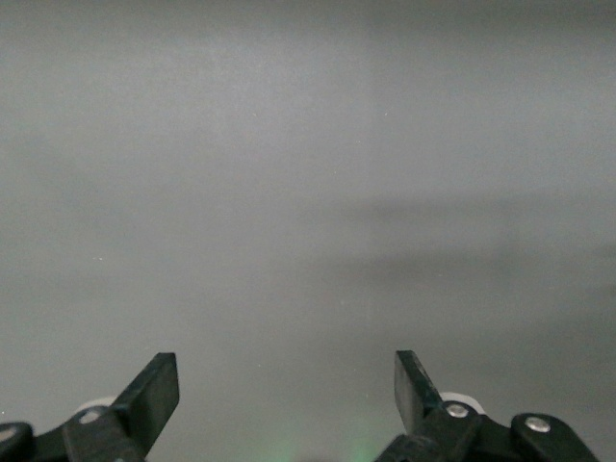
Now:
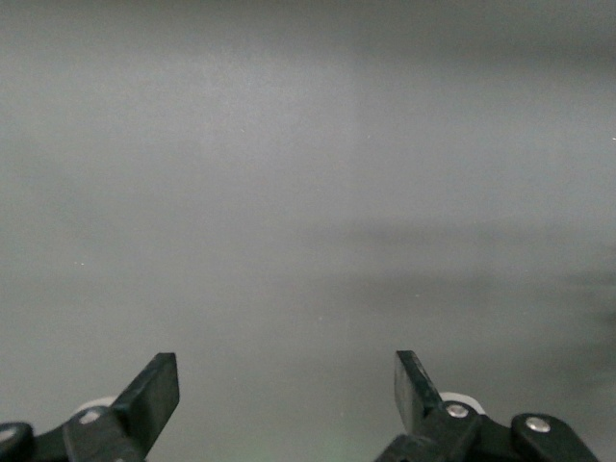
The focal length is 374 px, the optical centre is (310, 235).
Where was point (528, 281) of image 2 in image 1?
[553, 255]
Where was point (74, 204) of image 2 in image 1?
[89, 199]
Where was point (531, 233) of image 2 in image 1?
[556, 206]
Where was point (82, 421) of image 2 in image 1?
on the gripper
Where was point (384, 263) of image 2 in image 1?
[405, 243]
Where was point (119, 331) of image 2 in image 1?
[142, 323]
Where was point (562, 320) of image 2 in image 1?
[588, 293]
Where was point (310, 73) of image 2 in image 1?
[322, 51]
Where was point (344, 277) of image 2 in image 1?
[364, 260]
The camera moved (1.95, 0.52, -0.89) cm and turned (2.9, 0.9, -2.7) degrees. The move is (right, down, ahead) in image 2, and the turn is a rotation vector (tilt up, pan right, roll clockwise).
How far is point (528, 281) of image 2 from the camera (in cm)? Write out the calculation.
Match in image 1: (553, 255)
Lens distortion: small
Corrected for the turn = (553, 255) rotated by (-2.9, -0.9, 2.7) degrees = (544, 285)
Parallax in x = 544 - 528 = 16 px
Pixels from centre = 544 - 310 = 234 px
Depth = (focal length · move right - pixels from centre · move ahead) / parallax = (374 · 1.95 - 234 · (-0.89)) / 16 = (729.3 - (-208.26)) / 16 = 937.56 / 16 = 58.6 cm
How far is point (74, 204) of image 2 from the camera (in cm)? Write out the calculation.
Match in image 1: (89, 199)
Lens distortion: small
Corrected for the turn = (89, 199) rotated by (-2.9, -0.9, 2.7) degrees = (83, 207)
Parallax in x = 83 - 74 = 9 px, too small to triangulate
Depth ≈ 57.0 cm
